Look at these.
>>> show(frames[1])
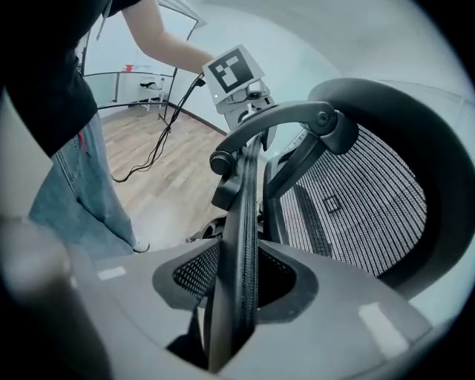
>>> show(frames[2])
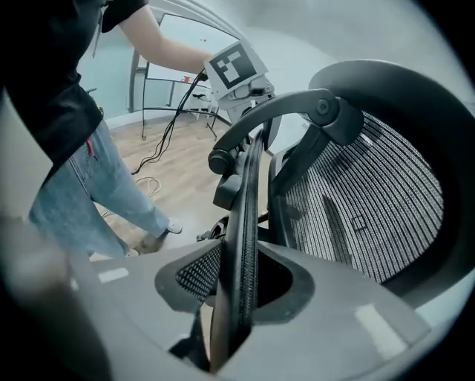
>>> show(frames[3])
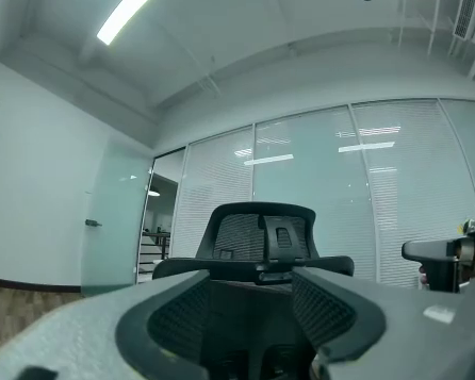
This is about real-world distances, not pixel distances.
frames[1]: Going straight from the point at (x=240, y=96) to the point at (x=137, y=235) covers 1.11m.
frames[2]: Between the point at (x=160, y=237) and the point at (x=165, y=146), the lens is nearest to the point at (x=160, y=237).
